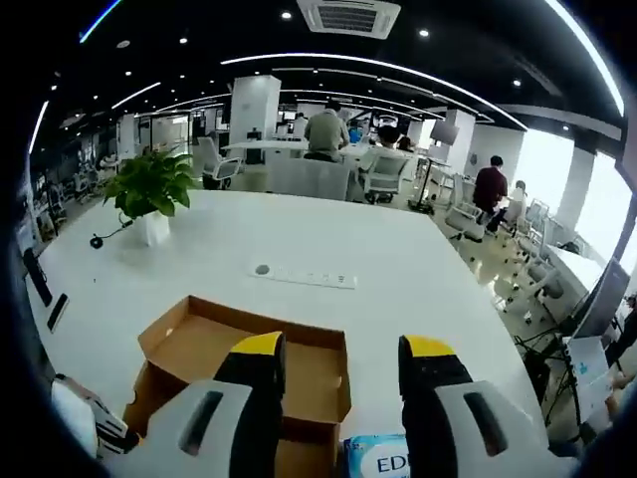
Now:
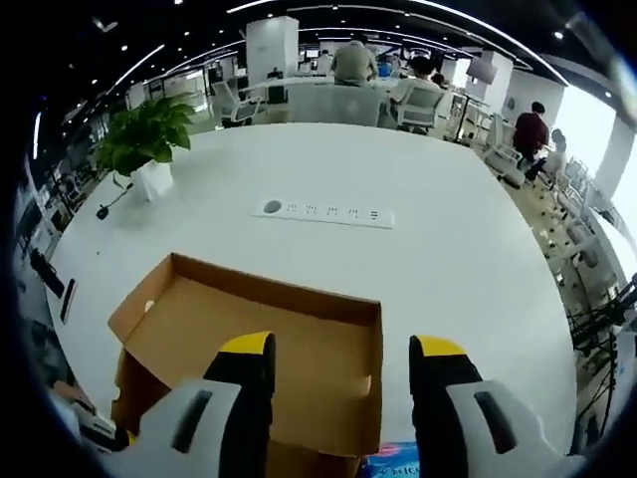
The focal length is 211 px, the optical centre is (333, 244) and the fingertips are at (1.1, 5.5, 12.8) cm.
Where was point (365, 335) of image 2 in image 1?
[335, 354]
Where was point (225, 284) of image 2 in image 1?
[230, 320]
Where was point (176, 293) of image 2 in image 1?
[190, 325]
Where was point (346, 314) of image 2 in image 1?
[321, 341]
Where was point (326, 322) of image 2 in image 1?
[307, 347]
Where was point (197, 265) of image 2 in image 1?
[209, 305]
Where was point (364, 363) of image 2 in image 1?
[335, 370]
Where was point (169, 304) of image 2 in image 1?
[185, 332]
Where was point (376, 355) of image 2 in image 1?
[343, 365]
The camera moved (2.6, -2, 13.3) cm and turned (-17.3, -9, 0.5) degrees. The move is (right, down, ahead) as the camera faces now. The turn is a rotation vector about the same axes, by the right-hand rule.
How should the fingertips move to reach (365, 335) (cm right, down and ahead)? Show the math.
Same point in image 1: (335, 354)
Lens distortion: too large to triangulate
Estimated depth ≈ 22.6 cm
Right of the camera ≈ 3.7 cm
Down from the camera ≈ 10.5 cm
Offset = (right, down, depth) - fingertips = (3.7, 10.5, 22.6) - (1.1, 5.5, 12.8) = (2.6, 5.0, 9.8) cm
Is that point where the fingertips would close? no
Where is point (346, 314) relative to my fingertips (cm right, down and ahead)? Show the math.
Same point in image 1: (321, 341)
Lens distortion: too large to triangulate
Estimated depth ≈ 23.5 cm
Right of the camera ≈ 1.5 cm
Down from the camera ≈ 8.1 cm
Offset = (right, down, depth) - fingertips = (1.5, 8.1, 23.5) - (1.1, 5.5, 12.8) = (0.4, 2.6, 10.7) cm
Is that point where the fingertips would close? no
